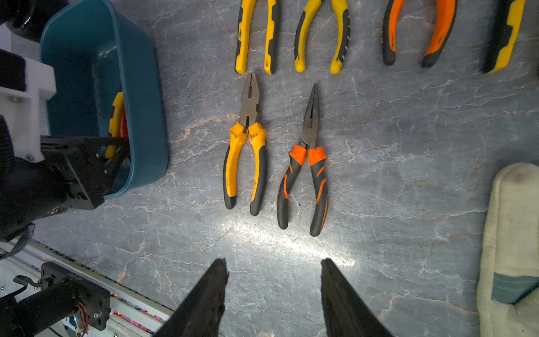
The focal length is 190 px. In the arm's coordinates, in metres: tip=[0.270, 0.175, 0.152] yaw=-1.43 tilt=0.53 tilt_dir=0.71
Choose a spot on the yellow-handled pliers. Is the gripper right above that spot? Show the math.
Yellow-handled pliers: pixel (249, 116)
Going straight down, the gripper lands at: (306, 205)
Offset right in the picture ≈ -0.068 m
Offset up in the picture ≈ 0.102 m
Picture right, in the arm's axes = (cos(yaw), sin(yaw)) = (cos(-1.43), sin(-1.43)) = (0.140, -0.990)
Picture up, in the arm's axes = (-sin(yaw), cos(yaw)) = (0.990, 0.140)
Move = offset right · picture right + offset up · picture up = -0.068 · (0.140, -0.990) + 0.102 · (0.990, 0.140) = (0.091, 0.082) m
New position = tip + move = (0.270, 0.175) + (0.091, 0.082) = (0.361, 0.257) m
Length of the move = √(0.091² + 0.082²) = 0.122 m
Lined up (within 0.02 m)? 0.122 ≥ 0.02, so no
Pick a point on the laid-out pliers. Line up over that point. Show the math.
Laid-out pliers: pixel (298, 153)
Going straight down, the gripper lands at: (306, 205)
Offset right in the picture ≈ -0.009 m
Offset up in the picture ≈ 0.059 m
Picture right, in the arm's axes = (cos(yaw), sin(yaw)) = (cos(-1.43), sin(-1.43)) = (0.140, -0.990)
Picture up, in the arm's axes = (-sin(yaw), cos(yaw)) = (0.990, 0.140)
Move = offset right · picture right + offset up · picture up = -0.009 · (0.140, -0.990) + 0.059 · (0.990, 0.140) = (0.057, 0.017) m
New position = tip + move = (0.270, 0.175) + (0.057, 0.017) = (0.327, 0.192) m
Length of the move = √(0.057² + 0.017²) = 0.059 m
Lined up before the move (within 0.02 m)? 0.059 ≥ 0.02, so no
